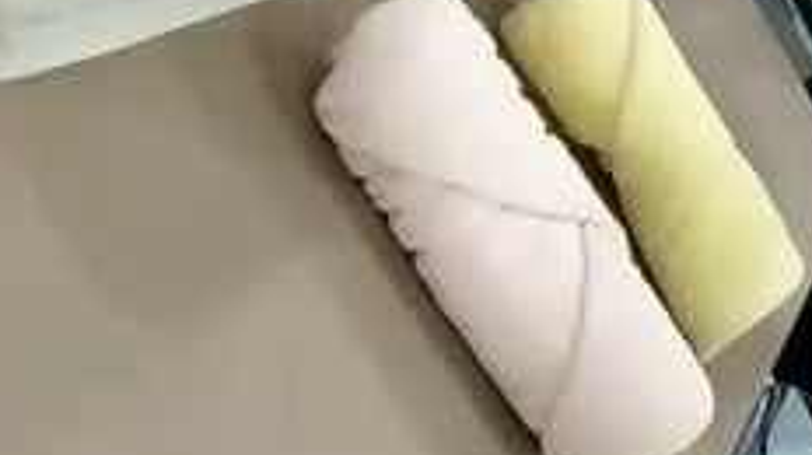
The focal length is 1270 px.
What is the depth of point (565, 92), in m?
0.653
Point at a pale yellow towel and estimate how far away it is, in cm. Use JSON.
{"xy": [593, 43], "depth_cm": 63.4}
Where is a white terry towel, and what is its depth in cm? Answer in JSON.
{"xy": [491, 208], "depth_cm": 48.3}
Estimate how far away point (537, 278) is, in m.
0.491
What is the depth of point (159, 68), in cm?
44.1
